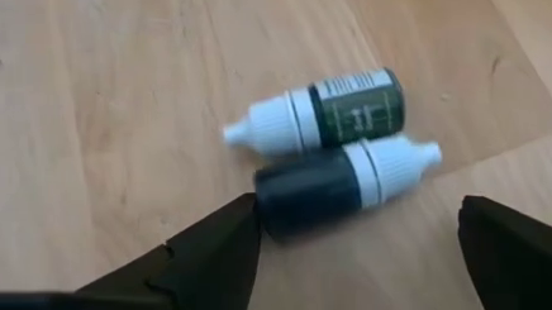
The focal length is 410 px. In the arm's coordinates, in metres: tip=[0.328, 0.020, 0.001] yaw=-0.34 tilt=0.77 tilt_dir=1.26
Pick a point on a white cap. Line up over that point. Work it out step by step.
White cap: pixel (390, 161)
Going straight down, the gripper lands at: (357, 208)
Gap right in the image ≈ 0.008 m
Gap up in the image ≈ 0.009 m
Image right, in the arm's axes = (cos(yaw), sin(yaw)) = (cos(-0.34), sin(-0.34)) = (0.943, -0.333)
Image up, in the arm's axes = (-sin(yaw), cos(yaw)) = (0.333, 0.943)
Move = gap right × image right + gap up × image up = 0.008 × (0.943, -0.333) + 0.009 × (0.333, 0.943) = (0.011, 0.006) m
New position = tip + move = (0.328, 0.020) + (0.011, 0.006) = (0.339, 0.026) m
Length of the move = √(0.011² + 0.006²) = 0.013 m
Lined up already (within 0.02 m)? 0.013 < 0.02, so yes
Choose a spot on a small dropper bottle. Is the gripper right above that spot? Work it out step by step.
Small dropper bottle: pixel (337, 181)
Going straight down, the gripper lands at: (357, 208)
Gap right in the image ≈ -0.005 m
Gap up in the image ≈ 0.003 m
Image right, in the arm's axes = (cos(yaw), sin(yaw)) = (cos(-0.34), sin(-0.34)) = (0.943, -0.333)
Image up, in the arm's axes = (-sin(yaw), cos(yaw)) = (0.333, 0.943)
Move = gap right × image right + gap up × image up = -0.005 × (0.943, -0.333) + 0.003 × (0.333, 0.943) = (-0.004, 0.004) m
New position = tip + move = (0.328, 0.020) + (-0.004, 0.004) = (0.324, 0.024) m
Length of the move = √((-0.004)² + 0.004²) = 0.006 m
Lined up (within 0.02 m)? 0.006 < 0.02, so yes
